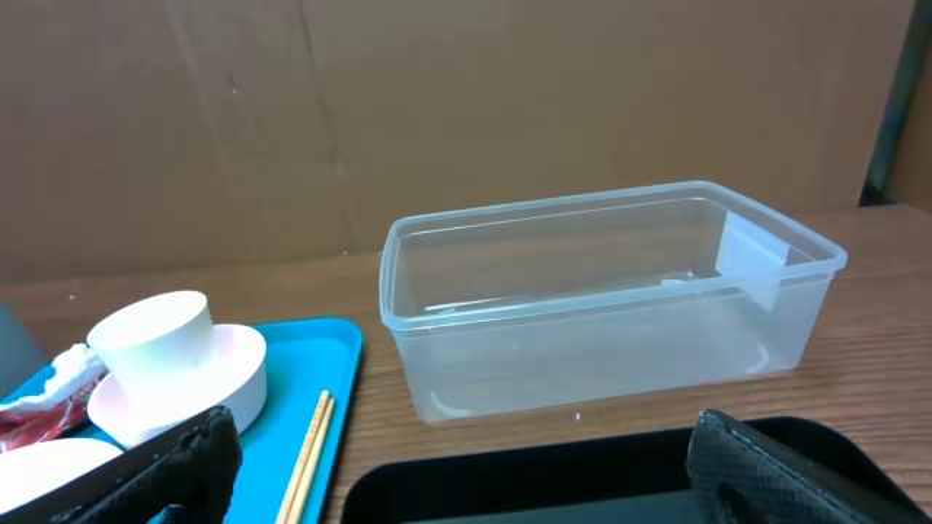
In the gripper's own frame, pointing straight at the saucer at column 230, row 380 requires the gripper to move down.
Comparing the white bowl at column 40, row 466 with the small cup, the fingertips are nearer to the small cup.
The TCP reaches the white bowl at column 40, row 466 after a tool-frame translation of 11.5 inches left, 7.6 inches down and 6.3 inches forward.
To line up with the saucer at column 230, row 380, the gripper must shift left.
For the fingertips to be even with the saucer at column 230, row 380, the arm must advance 8.4 inches.
